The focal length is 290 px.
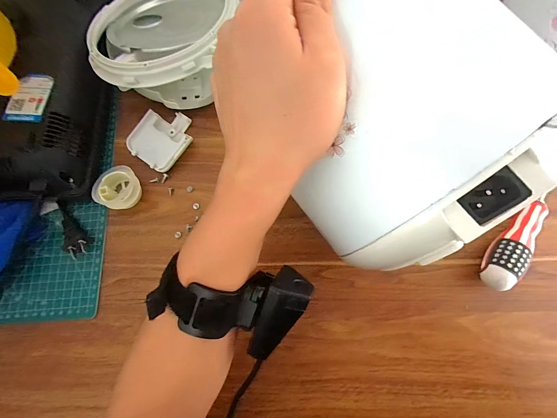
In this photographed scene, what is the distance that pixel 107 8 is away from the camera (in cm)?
38.2

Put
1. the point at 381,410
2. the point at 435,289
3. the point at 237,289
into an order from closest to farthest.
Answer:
the point at 237,289
the point at 381,410
the point at 435,289

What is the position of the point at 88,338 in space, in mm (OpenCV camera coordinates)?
(-208, 142, 317)

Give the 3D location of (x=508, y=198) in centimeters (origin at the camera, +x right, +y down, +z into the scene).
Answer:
(12.5, -0.5, 15.8)

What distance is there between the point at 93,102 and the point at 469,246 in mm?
502

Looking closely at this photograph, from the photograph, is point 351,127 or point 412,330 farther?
point 412,330

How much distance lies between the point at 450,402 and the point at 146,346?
29.3cm

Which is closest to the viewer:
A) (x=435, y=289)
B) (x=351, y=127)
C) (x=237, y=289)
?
(x=351, y=127)

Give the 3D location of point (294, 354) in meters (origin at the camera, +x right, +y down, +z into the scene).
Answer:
(0.017, 0.154, 0.307)

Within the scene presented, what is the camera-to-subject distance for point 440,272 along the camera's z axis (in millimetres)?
323

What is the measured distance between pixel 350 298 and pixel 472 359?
13.5 cm

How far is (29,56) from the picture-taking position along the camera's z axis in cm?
34.8

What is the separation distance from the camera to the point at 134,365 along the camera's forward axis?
0.668 feet

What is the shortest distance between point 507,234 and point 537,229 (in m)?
0.03

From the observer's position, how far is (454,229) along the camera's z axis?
0.534 feet

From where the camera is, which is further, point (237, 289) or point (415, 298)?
point (415, 298)

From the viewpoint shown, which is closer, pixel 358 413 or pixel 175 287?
pixel 175 287

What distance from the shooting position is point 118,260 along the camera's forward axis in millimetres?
334

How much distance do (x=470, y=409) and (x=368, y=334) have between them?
0.11 metres

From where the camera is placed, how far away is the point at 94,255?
33.4 centimetres

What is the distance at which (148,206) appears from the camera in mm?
351

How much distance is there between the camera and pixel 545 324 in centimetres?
30.3

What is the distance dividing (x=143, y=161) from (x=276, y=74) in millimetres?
277
